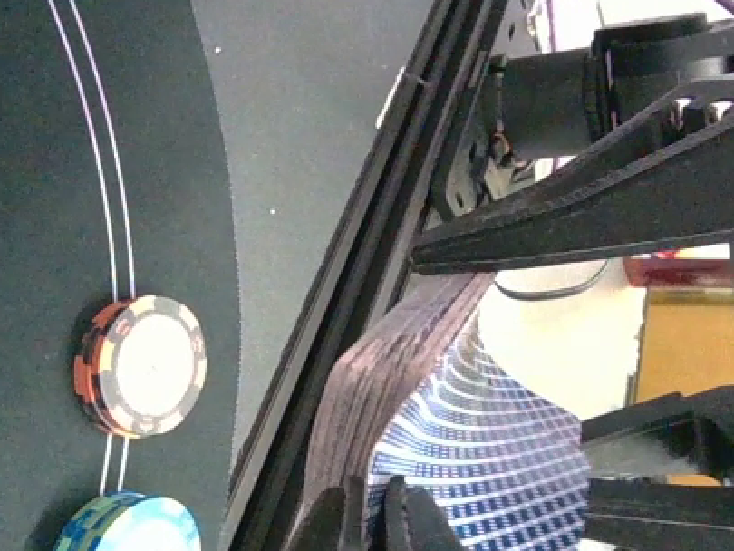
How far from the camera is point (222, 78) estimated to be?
24.4cm

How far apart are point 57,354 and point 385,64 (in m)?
0.21

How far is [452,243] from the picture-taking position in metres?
0.14

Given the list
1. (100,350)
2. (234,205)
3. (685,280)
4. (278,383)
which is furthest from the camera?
(685,280)

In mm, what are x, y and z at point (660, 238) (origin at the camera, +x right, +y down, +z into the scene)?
(50, -6, 120)

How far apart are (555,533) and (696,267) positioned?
71.0 cm

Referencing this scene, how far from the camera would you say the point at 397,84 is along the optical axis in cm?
35.5

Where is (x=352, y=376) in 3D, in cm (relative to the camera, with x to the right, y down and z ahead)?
(-0.2, 1.5, 10.6)

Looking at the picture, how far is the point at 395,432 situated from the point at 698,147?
6.6 centimetres

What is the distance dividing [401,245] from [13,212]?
19.8 cm

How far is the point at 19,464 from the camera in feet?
0.58

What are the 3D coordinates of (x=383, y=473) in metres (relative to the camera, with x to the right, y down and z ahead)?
(0.002, 0.027, 0.098)

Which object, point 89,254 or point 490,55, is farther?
point 490,55

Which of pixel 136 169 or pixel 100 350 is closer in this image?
pixel 100 350

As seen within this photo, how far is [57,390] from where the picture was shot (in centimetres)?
18.7

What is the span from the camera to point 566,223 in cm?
12.5

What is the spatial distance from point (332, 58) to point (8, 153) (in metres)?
0.16

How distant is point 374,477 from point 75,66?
15.2cm

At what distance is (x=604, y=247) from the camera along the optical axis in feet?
0.41

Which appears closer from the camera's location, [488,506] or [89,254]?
[488,506]

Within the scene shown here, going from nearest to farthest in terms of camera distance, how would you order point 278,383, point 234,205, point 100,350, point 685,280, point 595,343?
1. point 100,350
2. point 234,205
3. point 278,383
4. point 595,343
5. point 685,280

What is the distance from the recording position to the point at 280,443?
28.1 cm

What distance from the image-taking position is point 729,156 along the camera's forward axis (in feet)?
0.37
